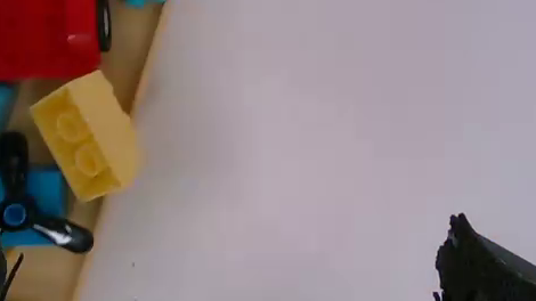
1. How far away from the viewer does the paler yellow block at (88, 138) sit in centimetres? Roughly is fine. Don't use digits.
nineteen centimetres
2. How much jaw opening does the paler yellow block at (88, 138) require in centimetres? Roughly is fine. Don't use digits.
four centimetres
